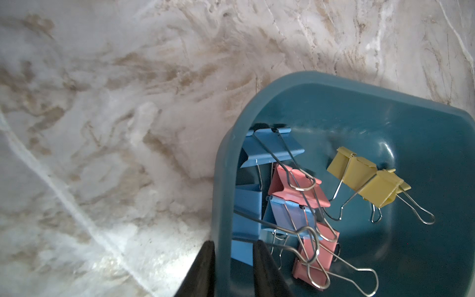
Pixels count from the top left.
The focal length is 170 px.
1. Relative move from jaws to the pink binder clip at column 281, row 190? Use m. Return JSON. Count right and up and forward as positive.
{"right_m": 0.04, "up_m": 0.00, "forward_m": 0.04}
